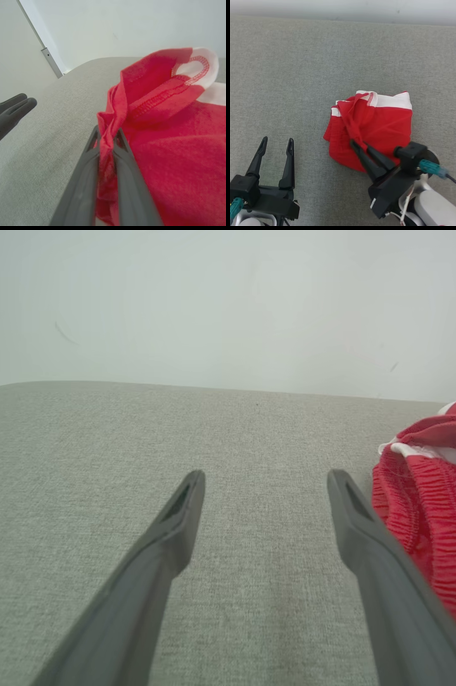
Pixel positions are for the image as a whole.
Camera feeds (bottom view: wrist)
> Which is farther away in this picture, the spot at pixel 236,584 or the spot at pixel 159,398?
the spot at pixel 159,398
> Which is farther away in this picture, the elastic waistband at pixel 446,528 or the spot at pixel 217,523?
the spot at pixel 217,523
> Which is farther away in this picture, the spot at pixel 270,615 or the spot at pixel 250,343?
the spot at pixel 250,343
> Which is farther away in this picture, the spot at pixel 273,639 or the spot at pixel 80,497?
the spot at pixel 80,497
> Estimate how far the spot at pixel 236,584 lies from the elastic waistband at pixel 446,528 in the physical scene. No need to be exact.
about 107 millimetres
